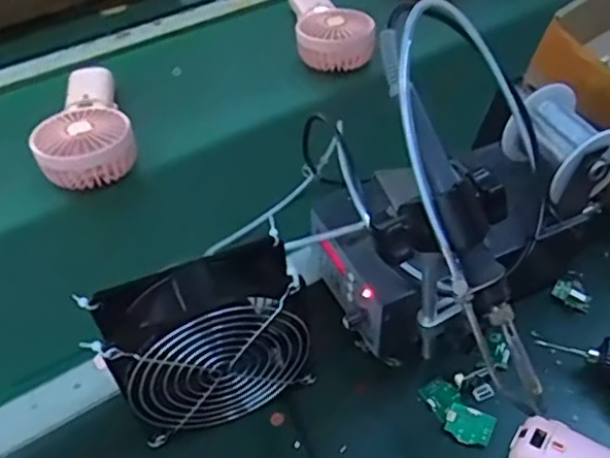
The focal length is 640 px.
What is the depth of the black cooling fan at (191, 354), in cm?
41.4
